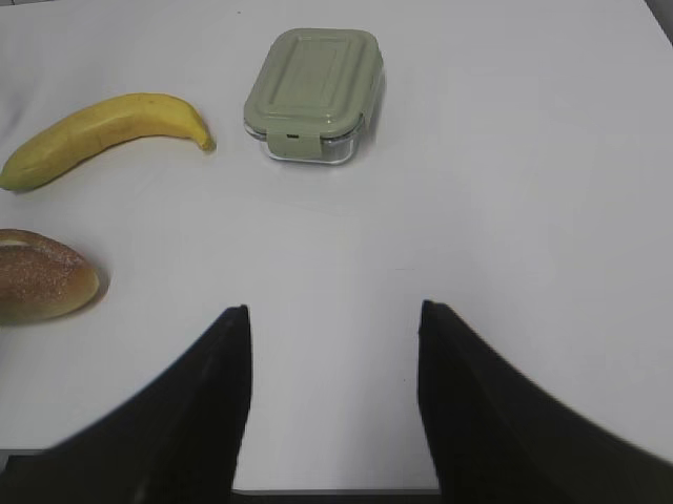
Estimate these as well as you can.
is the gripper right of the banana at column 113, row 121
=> Yes.
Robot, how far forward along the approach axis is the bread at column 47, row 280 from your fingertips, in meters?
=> 0.224 meters.
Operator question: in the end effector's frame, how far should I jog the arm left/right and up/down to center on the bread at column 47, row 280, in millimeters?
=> 197 millimeters left and 109 millimeters down.
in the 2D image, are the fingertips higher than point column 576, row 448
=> Yes.
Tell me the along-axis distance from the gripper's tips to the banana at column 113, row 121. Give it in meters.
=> 0.389 meters.
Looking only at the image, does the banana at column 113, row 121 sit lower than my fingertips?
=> No.
